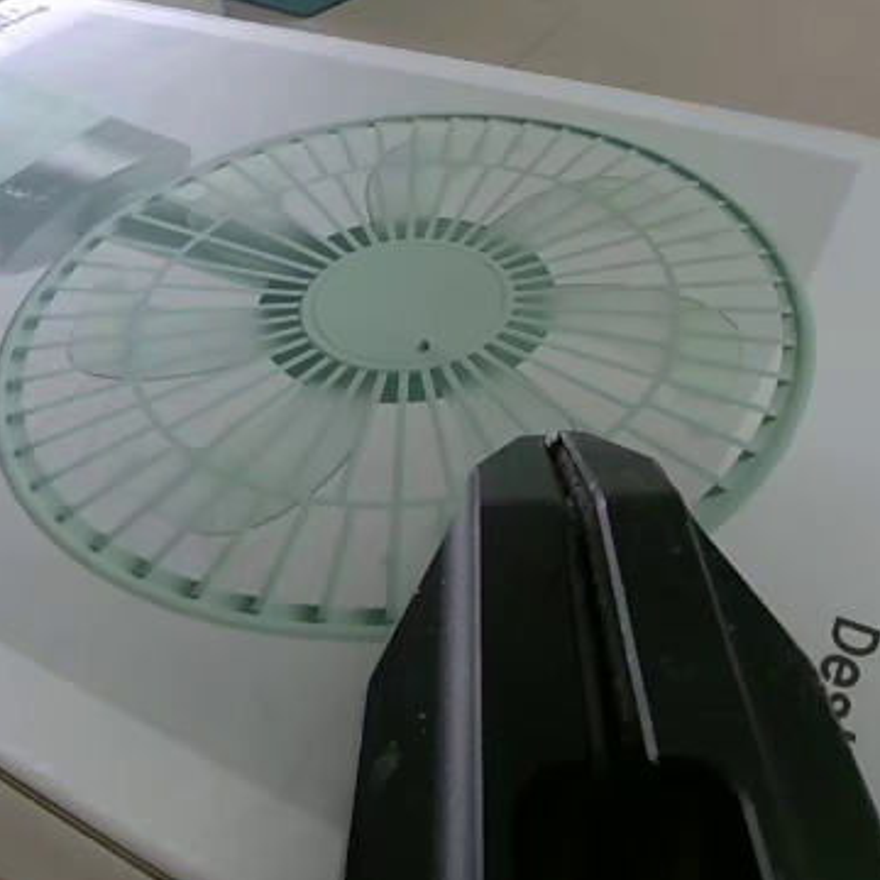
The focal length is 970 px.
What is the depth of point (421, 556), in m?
0.10
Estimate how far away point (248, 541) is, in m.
0.10
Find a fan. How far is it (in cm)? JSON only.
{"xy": [255, 385], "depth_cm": 12.3}
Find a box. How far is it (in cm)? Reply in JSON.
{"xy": [143, 316], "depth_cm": 13.4}
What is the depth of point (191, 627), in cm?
9.6
